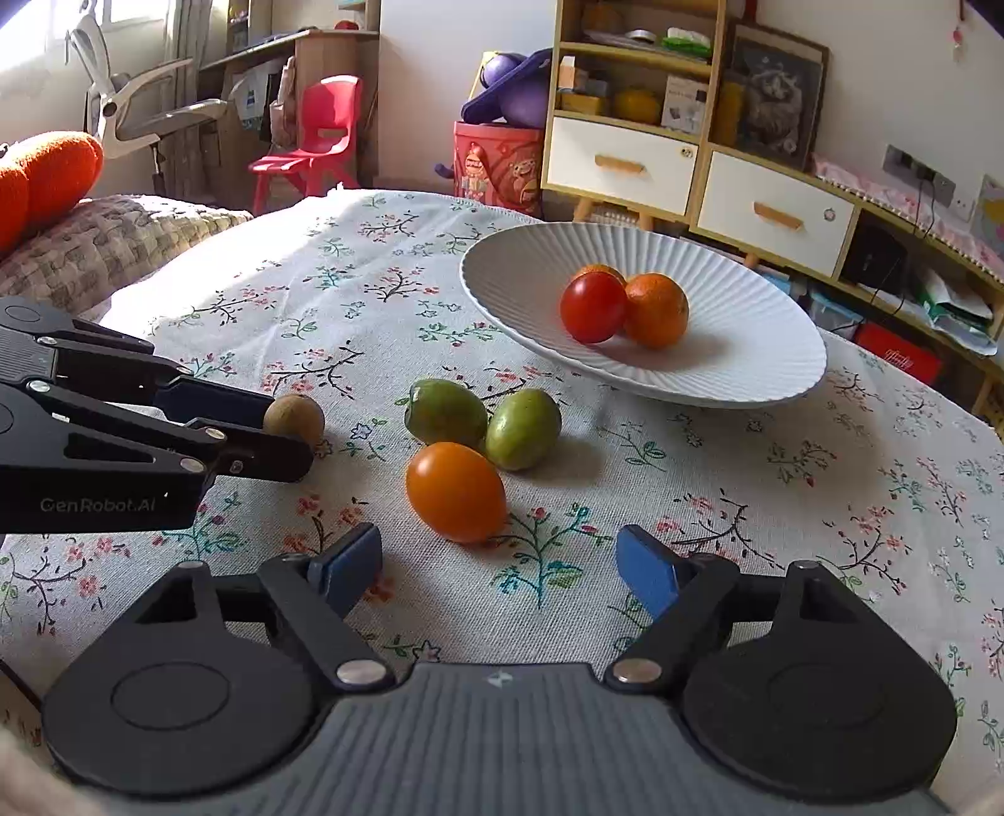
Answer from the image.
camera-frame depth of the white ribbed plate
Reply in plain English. 23.6 cm.
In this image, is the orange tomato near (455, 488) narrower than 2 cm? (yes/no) no
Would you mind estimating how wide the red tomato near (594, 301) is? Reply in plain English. About 3.6 cm, judging by the image.
